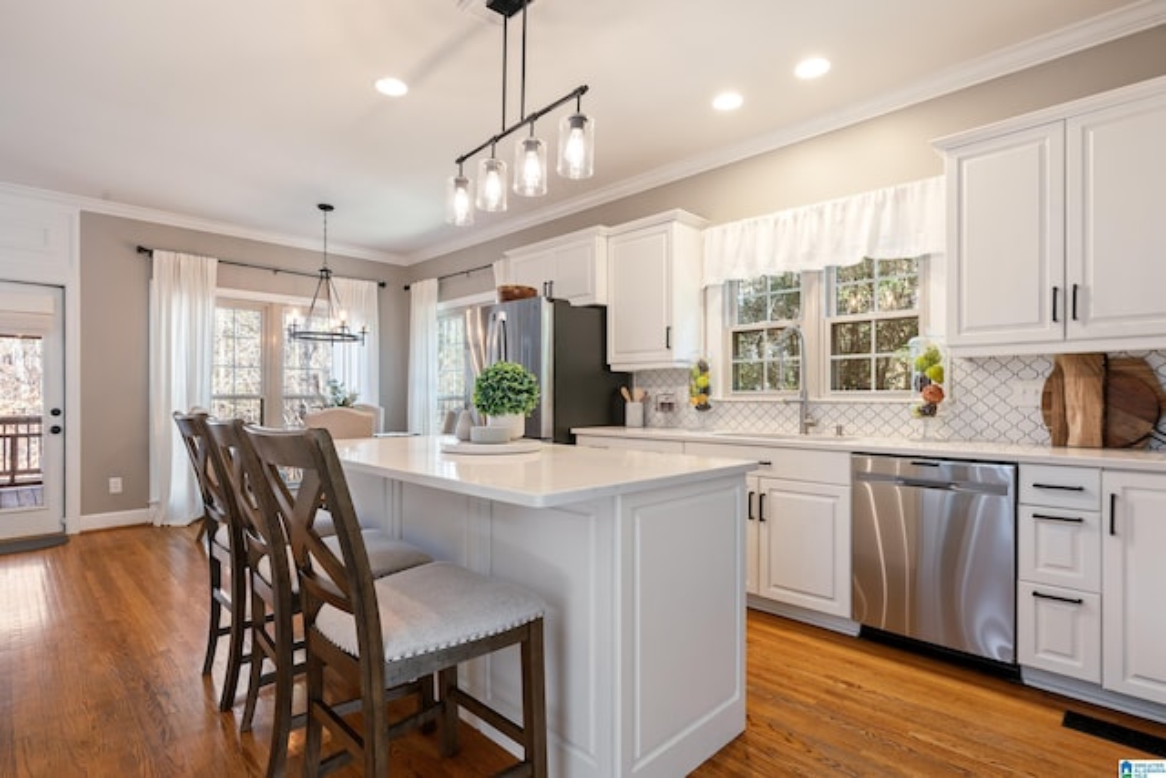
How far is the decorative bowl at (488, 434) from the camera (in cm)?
225.8
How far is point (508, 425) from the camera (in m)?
2.297
